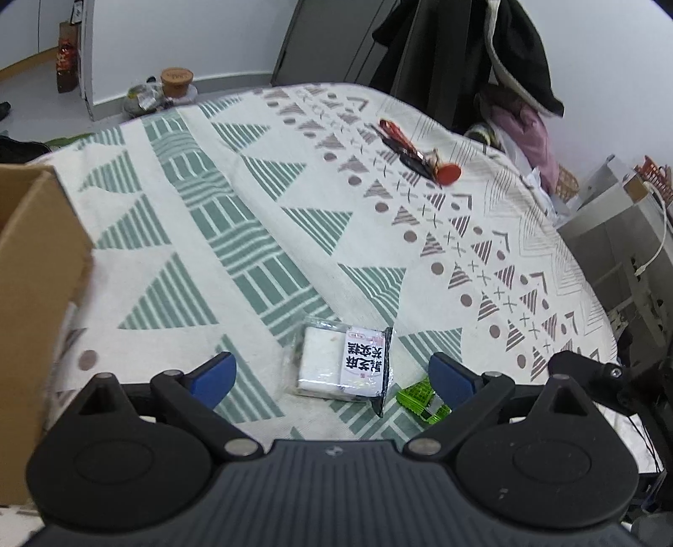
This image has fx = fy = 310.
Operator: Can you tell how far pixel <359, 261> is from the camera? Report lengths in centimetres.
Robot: Roughly 29 cm.
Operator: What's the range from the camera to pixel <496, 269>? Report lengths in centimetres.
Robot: It's 36 cm away.
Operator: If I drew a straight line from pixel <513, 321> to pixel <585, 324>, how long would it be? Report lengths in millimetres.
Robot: Somewhere around 198 mm.
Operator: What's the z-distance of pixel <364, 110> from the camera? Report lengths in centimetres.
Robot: 47 cm or so.
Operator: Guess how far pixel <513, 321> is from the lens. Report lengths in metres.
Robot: Around 0.31 m.
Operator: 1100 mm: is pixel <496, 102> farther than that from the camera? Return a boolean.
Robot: false
